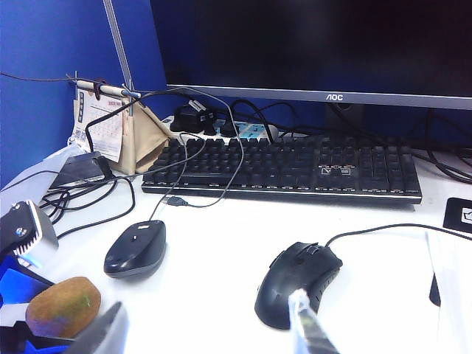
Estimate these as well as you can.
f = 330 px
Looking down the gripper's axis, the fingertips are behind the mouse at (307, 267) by 19.6 cm.
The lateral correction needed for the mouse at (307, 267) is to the right.
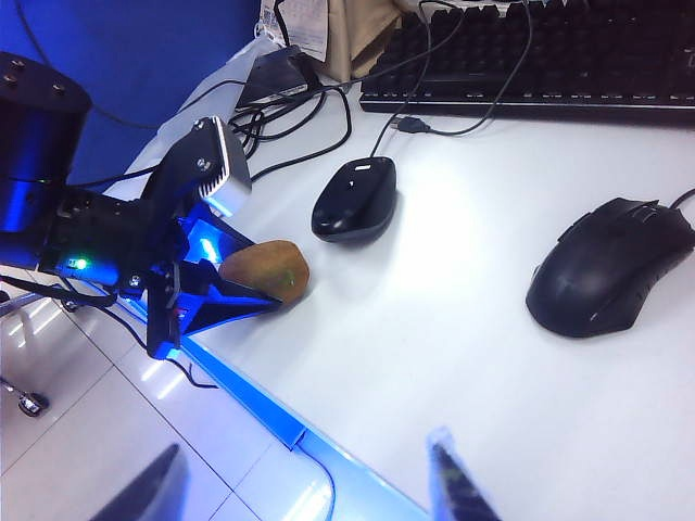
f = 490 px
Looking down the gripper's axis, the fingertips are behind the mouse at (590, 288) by 19.0 cm.
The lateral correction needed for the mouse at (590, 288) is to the right.
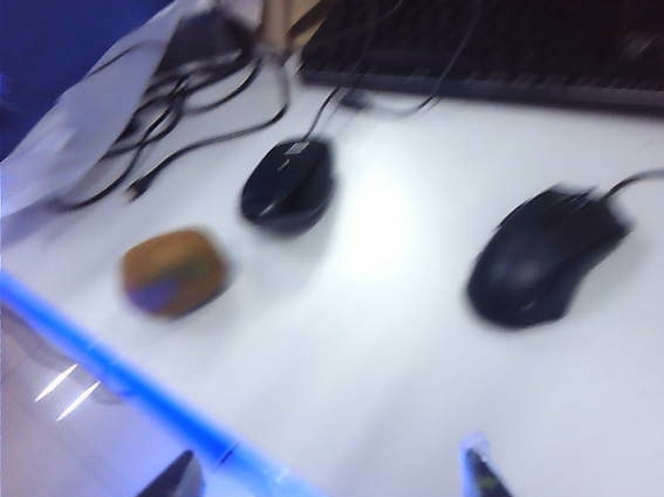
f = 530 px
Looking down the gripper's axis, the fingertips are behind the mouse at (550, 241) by 22.1 cm.
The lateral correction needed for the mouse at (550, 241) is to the right.
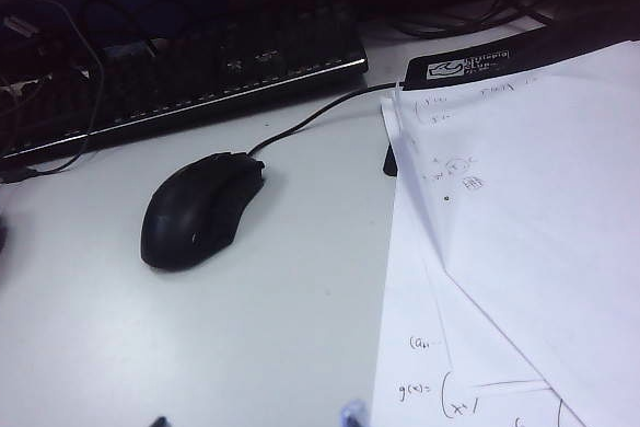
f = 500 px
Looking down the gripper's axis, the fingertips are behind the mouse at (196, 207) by 22.9 cm.
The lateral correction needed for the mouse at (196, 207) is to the left.
